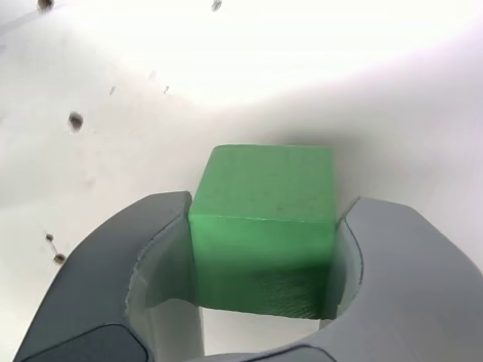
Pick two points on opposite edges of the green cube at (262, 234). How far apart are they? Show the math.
Physical size ≈ 5.3 cm
Endpoints: (262, 145), (262, 314)
Size in the image = 314 - 145 = 169 px
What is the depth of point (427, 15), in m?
0.189
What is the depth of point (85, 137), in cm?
25.9
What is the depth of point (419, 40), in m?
0.194
